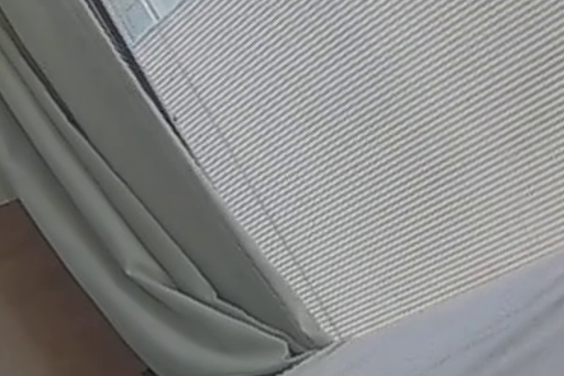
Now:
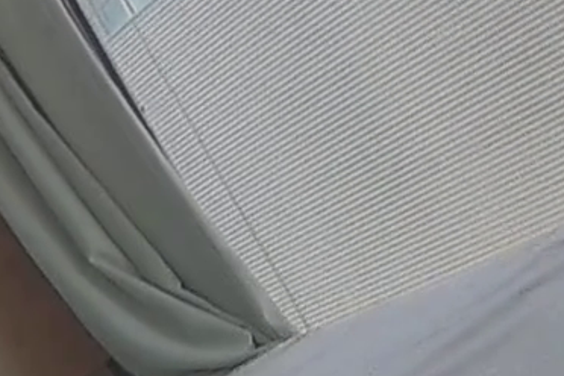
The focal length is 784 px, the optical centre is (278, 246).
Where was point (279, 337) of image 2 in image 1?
[315, 346]
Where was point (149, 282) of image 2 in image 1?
[183, 290]
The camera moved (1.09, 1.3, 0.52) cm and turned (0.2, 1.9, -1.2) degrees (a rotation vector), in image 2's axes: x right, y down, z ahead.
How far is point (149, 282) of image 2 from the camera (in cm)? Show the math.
Match in image 1: (183, 290)
Lens distortion: small
With the camera's turn undone = (183, 290) rotated by (-0.2, -1.9, 1.2) degrees = (156, 291)
Shift in y = 291 − 282 = 9 px, too small to triangulate
Depth ≈ 121.2 cm
